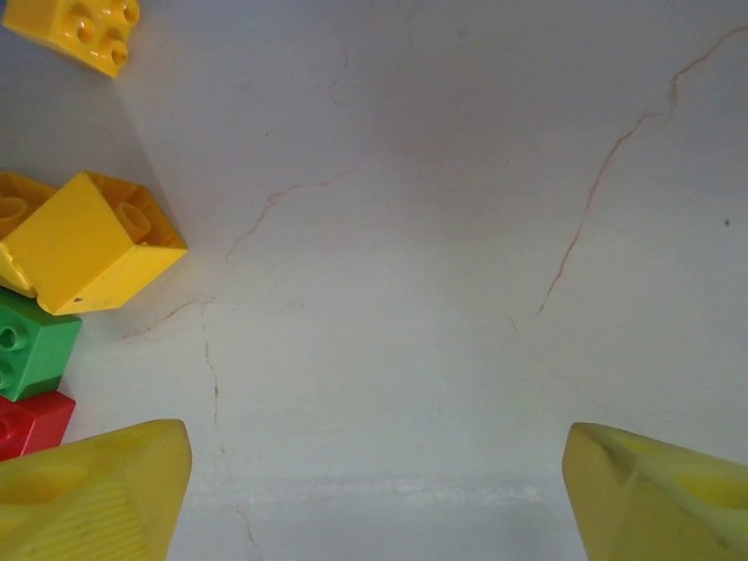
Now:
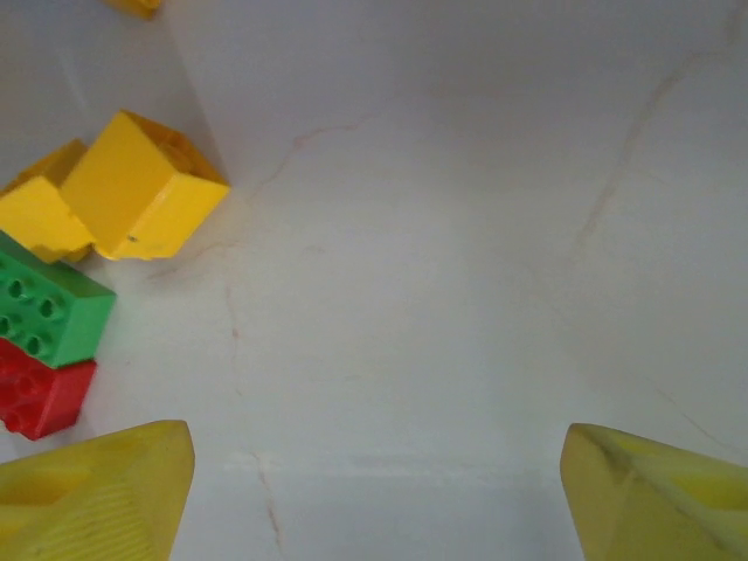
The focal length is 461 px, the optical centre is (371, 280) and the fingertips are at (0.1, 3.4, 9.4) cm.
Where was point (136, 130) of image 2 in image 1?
[96, 193]
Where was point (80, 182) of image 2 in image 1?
[26, 238]
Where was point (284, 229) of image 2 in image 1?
[260, 284]
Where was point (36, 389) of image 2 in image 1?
[10, 433]
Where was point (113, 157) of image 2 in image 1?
[71, 218]
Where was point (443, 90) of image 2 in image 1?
[416, 149]
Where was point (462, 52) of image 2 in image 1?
[433, 112]
